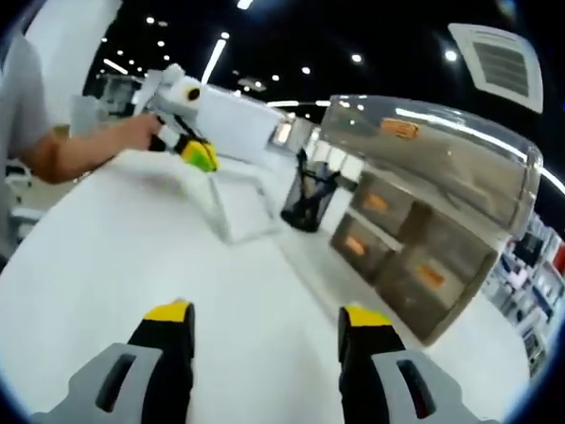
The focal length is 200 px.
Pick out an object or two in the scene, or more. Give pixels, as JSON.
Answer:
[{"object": "black mesh pen cup", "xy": [308, 200]}]

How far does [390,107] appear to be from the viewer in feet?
0.43

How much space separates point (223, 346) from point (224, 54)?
5.34 m

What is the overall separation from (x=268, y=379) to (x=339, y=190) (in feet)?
3.67

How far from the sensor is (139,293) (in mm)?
113

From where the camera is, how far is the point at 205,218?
0.26 m

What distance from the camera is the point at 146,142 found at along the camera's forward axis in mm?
256

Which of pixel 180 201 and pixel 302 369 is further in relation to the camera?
pixel 180 201

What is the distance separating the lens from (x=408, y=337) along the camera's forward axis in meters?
0.17

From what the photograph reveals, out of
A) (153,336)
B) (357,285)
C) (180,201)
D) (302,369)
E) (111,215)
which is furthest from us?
(180,201)

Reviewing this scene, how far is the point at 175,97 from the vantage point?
231 millimetres

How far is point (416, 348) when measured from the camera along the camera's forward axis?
0.15 meters

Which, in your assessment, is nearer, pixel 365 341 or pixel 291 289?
pixel 365 341

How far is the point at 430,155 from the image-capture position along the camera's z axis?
0.11 metres

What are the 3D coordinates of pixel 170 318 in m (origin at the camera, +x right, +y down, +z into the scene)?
(-0.053, 0.052, 0.076)

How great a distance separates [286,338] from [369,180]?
0.766 feet

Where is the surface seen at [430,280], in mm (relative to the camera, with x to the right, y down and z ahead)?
(168, 76, 171)
